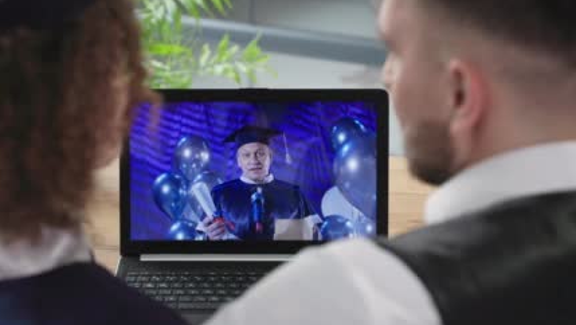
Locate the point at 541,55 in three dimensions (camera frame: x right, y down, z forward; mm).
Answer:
(238, -100, 883)

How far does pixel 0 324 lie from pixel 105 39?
0.28 m

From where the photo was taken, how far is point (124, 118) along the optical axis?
3.13ft

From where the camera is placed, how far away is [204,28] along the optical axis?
5.09 metres

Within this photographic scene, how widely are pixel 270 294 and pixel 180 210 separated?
0.77m

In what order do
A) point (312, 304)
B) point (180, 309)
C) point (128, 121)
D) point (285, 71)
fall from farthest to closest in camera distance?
point (285, 71) → point (180, 309) → point (128, 121) → point (312, 304)

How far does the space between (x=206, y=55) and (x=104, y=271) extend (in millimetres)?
1141

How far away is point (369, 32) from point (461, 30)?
14.1ft

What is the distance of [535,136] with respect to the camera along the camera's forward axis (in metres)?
0.90

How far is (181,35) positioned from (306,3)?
362 centimetres

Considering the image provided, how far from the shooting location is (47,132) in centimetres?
82

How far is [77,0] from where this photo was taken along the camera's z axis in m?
0.82

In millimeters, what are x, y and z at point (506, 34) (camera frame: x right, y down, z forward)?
(206, -121, 885)

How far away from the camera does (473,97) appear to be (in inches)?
35.5

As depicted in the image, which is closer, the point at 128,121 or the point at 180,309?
the point at 128,121

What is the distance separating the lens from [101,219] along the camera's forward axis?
5.61 feet

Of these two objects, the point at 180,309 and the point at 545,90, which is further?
the point at 180,309

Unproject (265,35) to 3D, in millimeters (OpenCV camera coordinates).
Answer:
(-124, -689, 5069)

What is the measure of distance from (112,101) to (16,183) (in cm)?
12

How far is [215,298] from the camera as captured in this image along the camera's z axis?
1440mm

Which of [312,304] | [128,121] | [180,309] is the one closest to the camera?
[312,304]

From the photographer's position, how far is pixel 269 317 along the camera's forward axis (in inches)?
31.1

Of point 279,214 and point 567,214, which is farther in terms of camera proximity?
point 279,214
